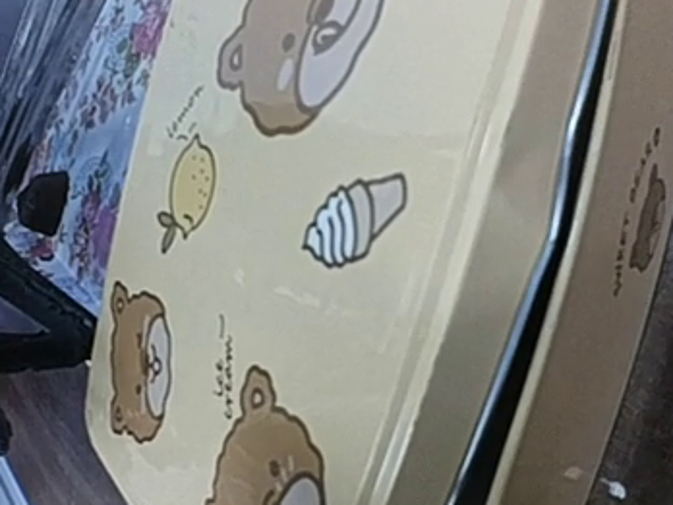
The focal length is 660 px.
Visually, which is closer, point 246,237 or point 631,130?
point 631,130

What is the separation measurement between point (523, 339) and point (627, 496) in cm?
6.1

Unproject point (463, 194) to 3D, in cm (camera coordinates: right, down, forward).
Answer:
(1.7, -0.8, 8.6)

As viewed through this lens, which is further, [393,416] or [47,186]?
[47,186]

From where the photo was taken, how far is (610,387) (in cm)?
11.8

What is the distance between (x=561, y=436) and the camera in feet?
0.35

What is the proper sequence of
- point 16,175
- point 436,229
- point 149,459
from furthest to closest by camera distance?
point 16,175
point 149,459
point 436,229

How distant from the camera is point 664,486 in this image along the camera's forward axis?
11.7 cm

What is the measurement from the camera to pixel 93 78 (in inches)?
11.94

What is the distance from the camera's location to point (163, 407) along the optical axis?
0.14 metres

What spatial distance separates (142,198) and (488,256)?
10.2 cm

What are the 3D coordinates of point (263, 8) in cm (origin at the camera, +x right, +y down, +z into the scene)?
(-1.5, -5.1, 13.0)

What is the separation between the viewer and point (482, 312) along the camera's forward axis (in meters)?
0.09

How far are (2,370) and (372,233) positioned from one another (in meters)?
0.17

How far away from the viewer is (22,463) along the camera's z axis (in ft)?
1.06

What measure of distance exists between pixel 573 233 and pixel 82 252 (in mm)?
243

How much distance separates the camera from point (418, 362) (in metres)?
0.09

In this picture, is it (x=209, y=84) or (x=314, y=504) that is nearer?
(x=314, y=504)

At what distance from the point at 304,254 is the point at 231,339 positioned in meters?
0.03

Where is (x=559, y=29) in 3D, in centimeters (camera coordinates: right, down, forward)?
(3.1, -3.1, 8.4)

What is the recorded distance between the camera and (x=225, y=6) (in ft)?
0.47

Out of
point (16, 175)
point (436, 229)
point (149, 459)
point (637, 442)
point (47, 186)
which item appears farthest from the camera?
point (16, 175)

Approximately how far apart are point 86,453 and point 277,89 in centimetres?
22.1
